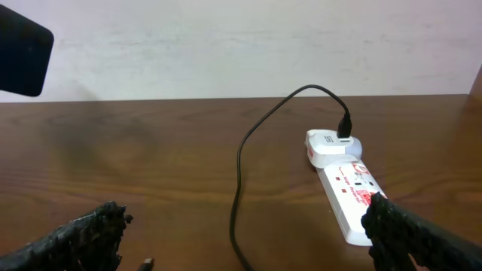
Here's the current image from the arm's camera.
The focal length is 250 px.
Tell me how much farther the gripper must advance to line up with the white adapter. I need it in metres.
0.175

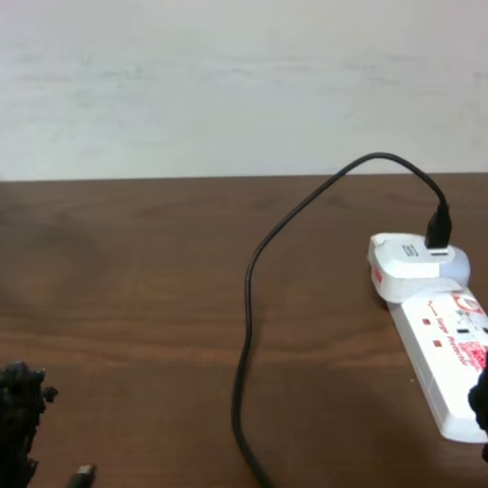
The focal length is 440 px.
Tell me how much farther the gripper must advance to line up with the white adapter @ column 449, row 334. I need it in metres.
0.175

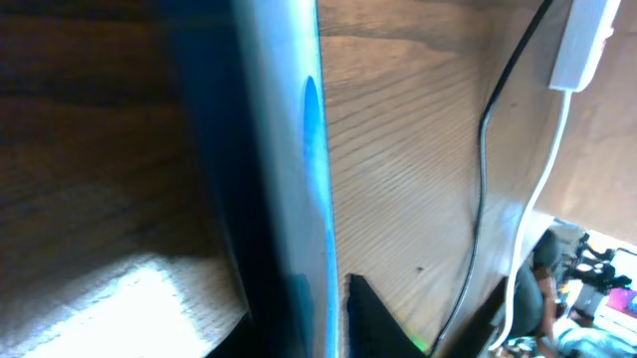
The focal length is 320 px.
Tell me how much farther the gripper must advance to line up with the narrow white power strip @ column 591, row 16. I need it in metres.
0.230

